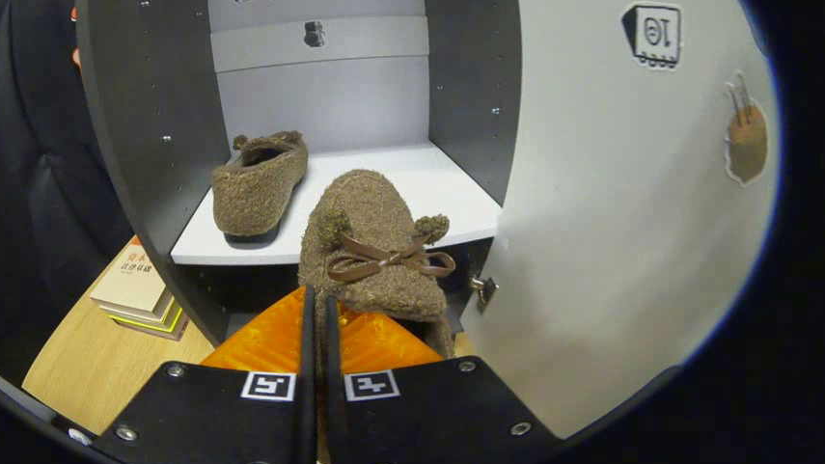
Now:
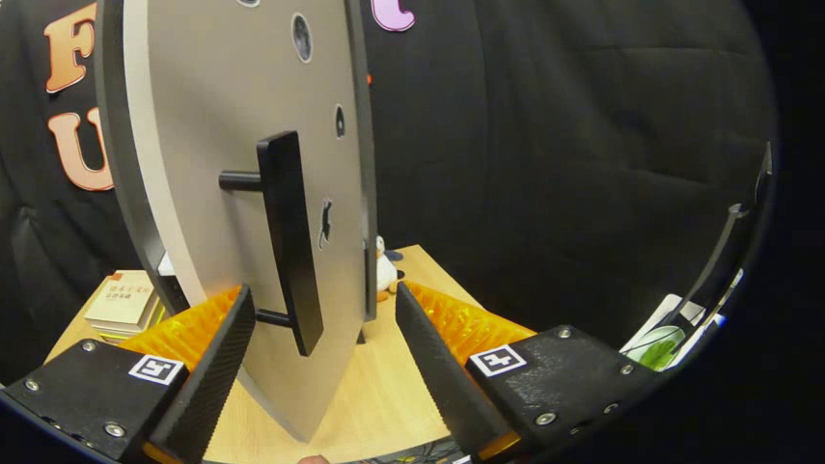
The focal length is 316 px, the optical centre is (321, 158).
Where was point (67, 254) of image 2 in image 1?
[93, 207]
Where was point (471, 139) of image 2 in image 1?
hidden
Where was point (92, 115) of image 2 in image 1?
hidden
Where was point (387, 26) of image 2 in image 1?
out of view
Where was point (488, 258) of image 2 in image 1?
hidden
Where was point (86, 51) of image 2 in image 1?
out of view
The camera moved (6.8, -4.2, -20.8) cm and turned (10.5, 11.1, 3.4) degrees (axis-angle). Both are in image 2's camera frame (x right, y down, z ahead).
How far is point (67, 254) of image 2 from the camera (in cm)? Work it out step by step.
In image 1: (93, 207)
Lens distortion: too large to triangulate
Depth ≈ 79.8 cm
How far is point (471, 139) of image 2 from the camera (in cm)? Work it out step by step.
In image 1: hidden, so can't triangulate
Depth ≈ 100.2 cm
